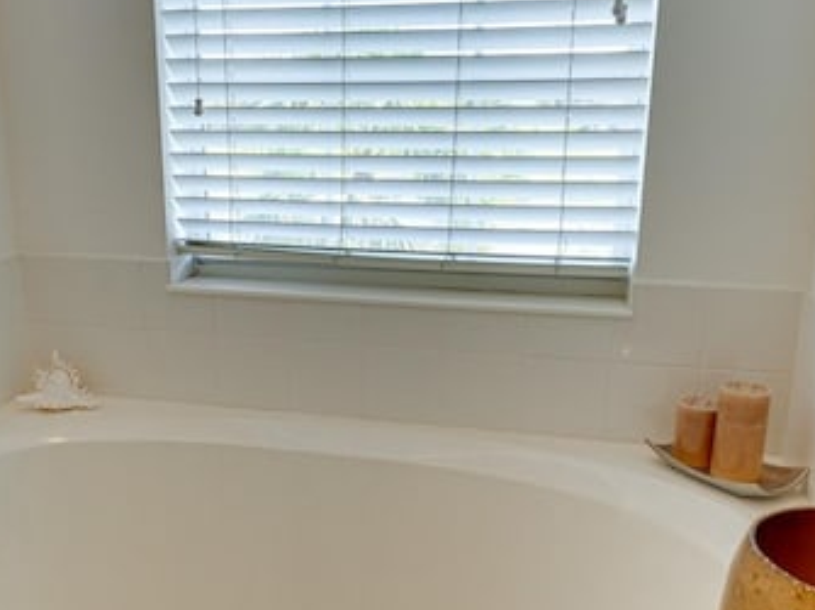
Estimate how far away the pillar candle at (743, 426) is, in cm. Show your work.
Edges: (745, 382), (734, 482)
Actual span ≈ 17.3 cm
Span in pixels = √((745 - 734)² + (482 - 382)²) = 101 px
Focal length ≈ 890 px
Distance = focal length · actual span / span in pixels = 890 · 17.3 / 101 = 152.4 cm
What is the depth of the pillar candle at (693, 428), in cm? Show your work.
Edges: (701, 395), (691, 468)
Actual span ≈ 13.1 cm
Span in pixels = √((701 - 691)² + (468 - 395)²) = 74 px
Distance = focal length · actual span / span in pixels = 890 · 13.1 / 74 = 157.6 cm
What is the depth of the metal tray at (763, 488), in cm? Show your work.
Edges: (645, 443), (810, 469)
Actual span ≈ 28.8 cm
Span in pixels = √((810 - 645)² + (469 - 443)²) = 167 px
Distance = focal length · actual span / span in pixels = 890 · 28.8 / 167 = 153.5 cm
